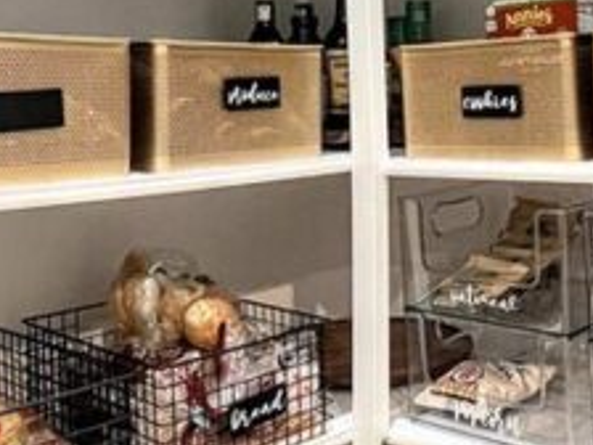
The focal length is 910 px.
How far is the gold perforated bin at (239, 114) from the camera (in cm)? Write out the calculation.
Endpoints: (133, 105), (324, 105)
Actual size ~ 24.6 cm
Size in the image = 324 - 133 = 191 px
Distance from the camera = focal length * actual size / size in the image = 910 * 24.6 / 191 = 117.2 cm
